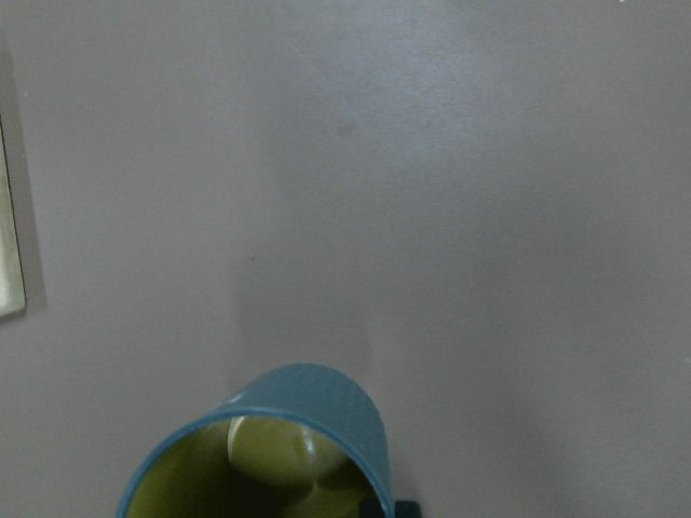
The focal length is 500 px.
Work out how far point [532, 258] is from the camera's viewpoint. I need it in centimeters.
30.7

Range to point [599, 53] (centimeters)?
31.2

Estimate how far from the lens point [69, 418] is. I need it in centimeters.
37.4

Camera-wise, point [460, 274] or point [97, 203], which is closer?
point [460, 274]

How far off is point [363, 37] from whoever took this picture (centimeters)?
35.4

